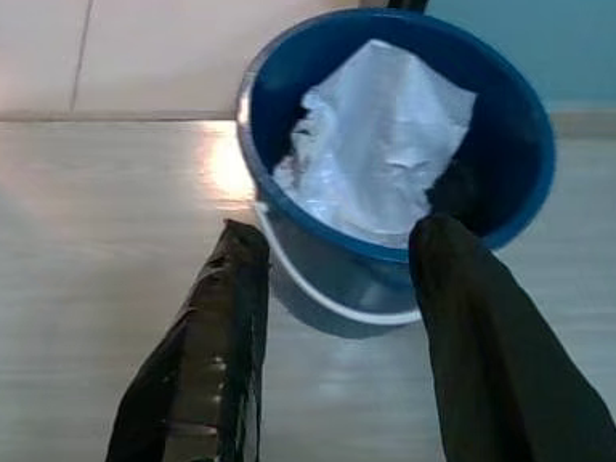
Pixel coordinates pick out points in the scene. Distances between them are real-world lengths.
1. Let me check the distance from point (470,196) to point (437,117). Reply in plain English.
The direct distance between point (470,196) and point (437,117) works out to 0.093 m.
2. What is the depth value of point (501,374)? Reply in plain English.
In this image, the depth of point (501,374) is roughly 0.072 m.
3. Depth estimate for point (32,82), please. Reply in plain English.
Along the camera's viewing axis, point (32,82) is 0.915 m out.
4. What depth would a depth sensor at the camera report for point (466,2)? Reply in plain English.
Point (466,2) lies at roughly 0.724 m from the camera.
